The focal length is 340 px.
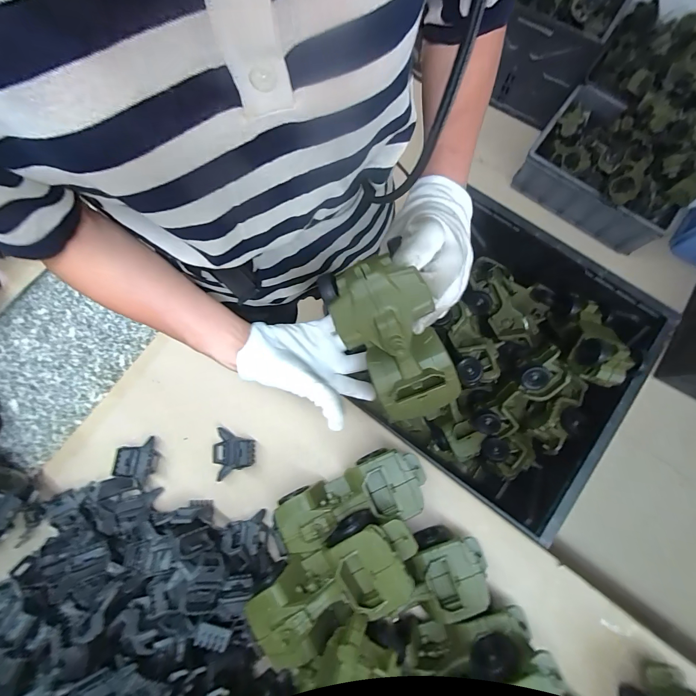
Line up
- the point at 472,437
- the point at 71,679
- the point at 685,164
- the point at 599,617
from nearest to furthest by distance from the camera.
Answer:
the point at 71,679 → the point at 599,617 → the point at 472,437 → the point at 685,164

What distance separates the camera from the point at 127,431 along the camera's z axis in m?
0.48

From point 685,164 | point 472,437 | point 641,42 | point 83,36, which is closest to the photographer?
point 83,36

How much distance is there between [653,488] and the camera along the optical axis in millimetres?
1477

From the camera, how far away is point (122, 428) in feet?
1.56

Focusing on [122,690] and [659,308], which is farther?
[659,308]

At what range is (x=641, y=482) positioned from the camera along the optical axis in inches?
59.04

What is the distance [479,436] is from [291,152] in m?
0.56

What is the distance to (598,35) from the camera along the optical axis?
105.7 cm

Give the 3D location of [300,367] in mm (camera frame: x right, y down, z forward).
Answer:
(-47, 20, 336)

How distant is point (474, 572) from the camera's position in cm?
38.2

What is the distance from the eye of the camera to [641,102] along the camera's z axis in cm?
105.3

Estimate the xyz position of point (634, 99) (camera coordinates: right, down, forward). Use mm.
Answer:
(902, -783, 1068)

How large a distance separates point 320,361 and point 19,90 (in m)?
0.28

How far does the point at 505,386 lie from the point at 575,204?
0.96m

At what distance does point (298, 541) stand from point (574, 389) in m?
0.51

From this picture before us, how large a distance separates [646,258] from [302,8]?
1.59 meters

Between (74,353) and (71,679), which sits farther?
(74,353)

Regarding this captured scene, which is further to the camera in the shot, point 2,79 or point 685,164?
point 685,164

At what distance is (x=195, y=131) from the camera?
0.18 meters

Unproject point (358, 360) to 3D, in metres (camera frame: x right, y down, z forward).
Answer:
(0.013, 0.015, 0.410)

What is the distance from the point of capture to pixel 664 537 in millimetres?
1421

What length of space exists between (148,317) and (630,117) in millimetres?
1461
